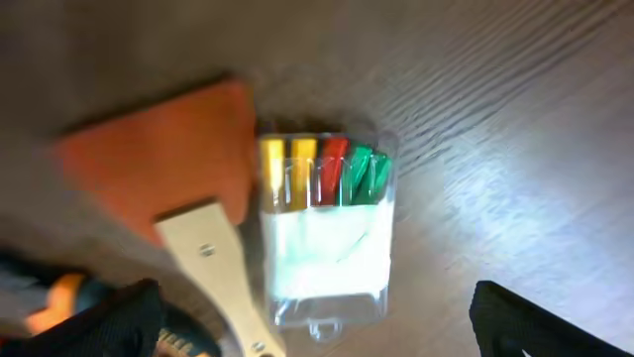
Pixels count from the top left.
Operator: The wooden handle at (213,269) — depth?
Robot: 19.3 centimetres
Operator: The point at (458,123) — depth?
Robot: 18.0 centimetres
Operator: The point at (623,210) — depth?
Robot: 21.4 centimetres
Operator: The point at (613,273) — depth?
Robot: 23.4 centimetres
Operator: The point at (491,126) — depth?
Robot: 18.2 centimetres
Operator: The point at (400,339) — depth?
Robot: 23.3 centimetres
